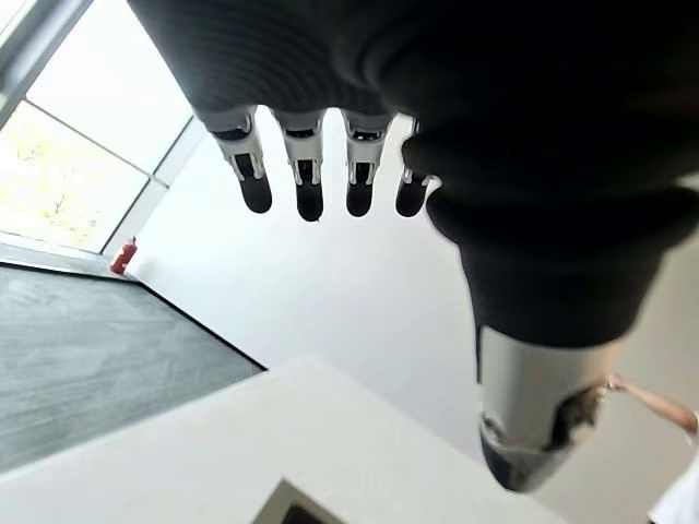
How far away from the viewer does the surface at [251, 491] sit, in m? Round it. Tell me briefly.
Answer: Somewhere near 0.34 metres.
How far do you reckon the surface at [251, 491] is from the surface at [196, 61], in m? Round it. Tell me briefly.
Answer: ~0.38 metres
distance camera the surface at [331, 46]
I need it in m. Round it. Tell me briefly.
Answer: Maybe 0.05 metres.
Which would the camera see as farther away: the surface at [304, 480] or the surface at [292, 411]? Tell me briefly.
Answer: That's the surface at [292, 411].
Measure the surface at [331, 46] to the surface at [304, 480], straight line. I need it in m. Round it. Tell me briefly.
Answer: They're about 0.46 metres apart.
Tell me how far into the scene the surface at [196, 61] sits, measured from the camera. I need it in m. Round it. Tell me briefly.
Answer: Close to 0.07 metres.
